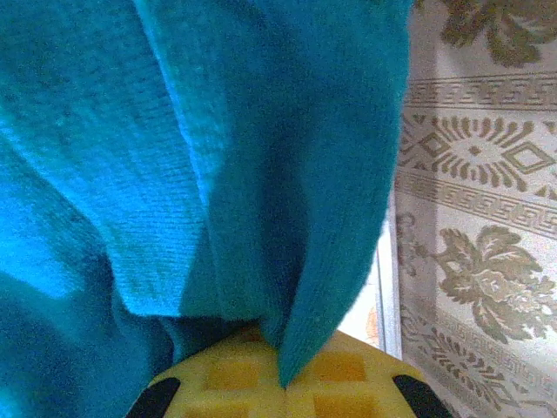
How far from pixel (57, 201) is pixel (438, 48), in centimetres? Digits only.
16.4
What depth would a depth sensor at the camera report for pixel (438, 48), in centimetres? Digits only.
15.6
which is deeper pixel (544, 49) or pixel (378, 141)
pixel (544, 49)
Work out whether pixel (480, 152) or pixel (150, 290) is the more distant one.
pixel (480, 152)
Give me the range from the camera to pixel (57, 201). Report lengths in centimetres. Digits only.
6.9
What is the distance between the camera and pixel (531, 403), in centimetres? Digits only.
17.4
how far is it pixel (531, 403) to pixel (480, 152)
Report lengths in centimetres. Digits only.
13.3
